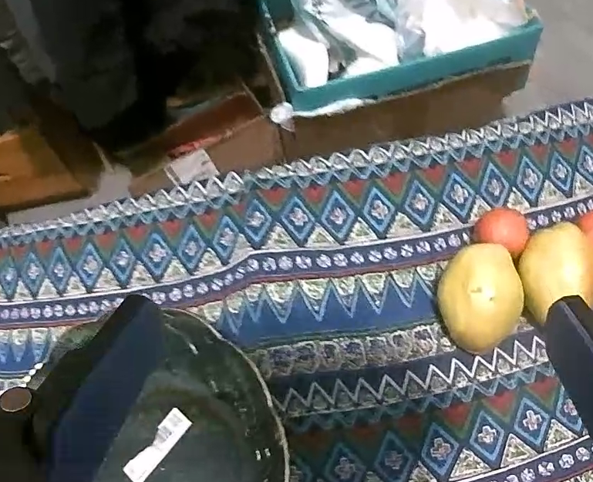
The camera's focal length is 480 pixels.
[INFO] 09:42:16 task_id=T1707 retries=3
- In three-dimensional space, how far apart are the patterned tablecloth at pixel (355, 245) and pixel (67, 311)? (in mm) Roughly is fine. Tell me briefly.
- I'd say 278 mm.
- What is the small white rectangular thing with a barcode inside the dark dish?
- A sticker label
- closer to camera: the patterned tablecloth at pixel (355, 245) or pixel (503, 333)? Tell me briefly.
- Pixel (503, 333) sits closer.
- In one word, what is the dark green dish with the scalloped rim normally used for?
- Serving
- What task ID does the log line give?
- The log line gives the task ID as T1707.
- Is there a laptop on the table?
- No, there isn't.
